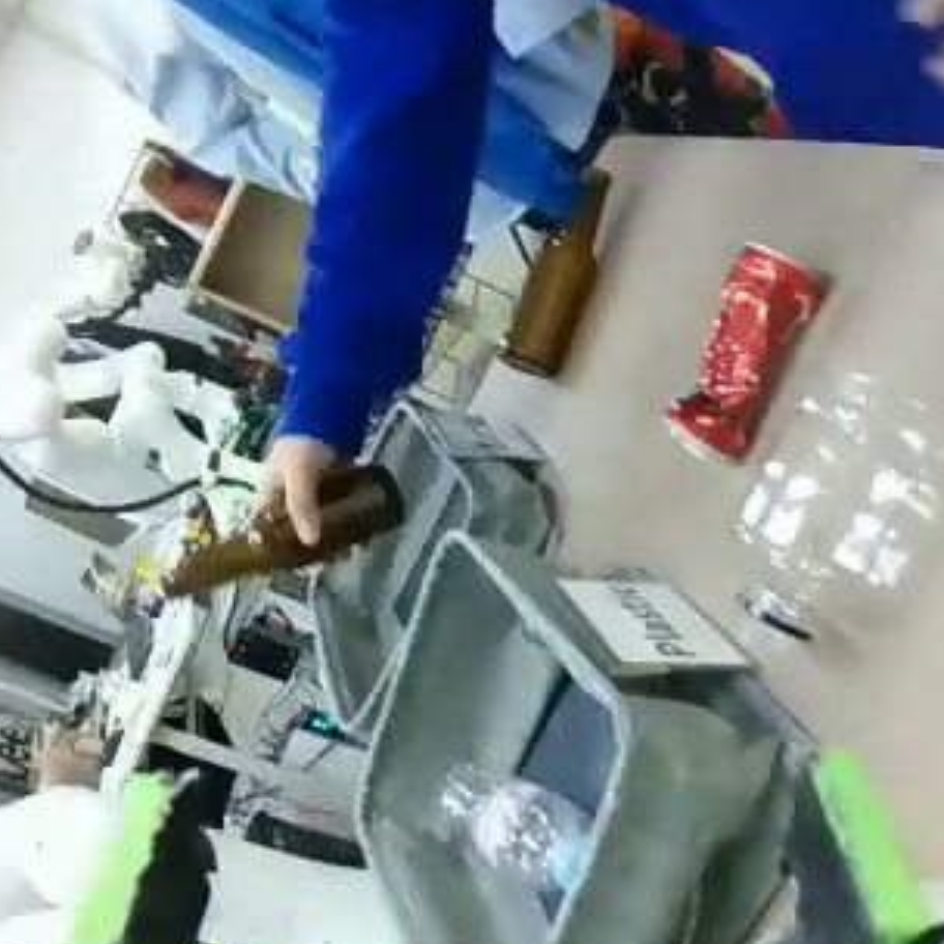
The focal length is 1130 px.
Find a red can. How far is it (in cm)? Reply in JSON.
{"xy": [743, 349], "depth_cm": 63.5}
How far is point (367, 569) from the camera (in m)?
1.08
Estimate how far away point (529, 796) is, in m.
0.62
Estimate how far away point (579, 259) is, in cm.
94.8
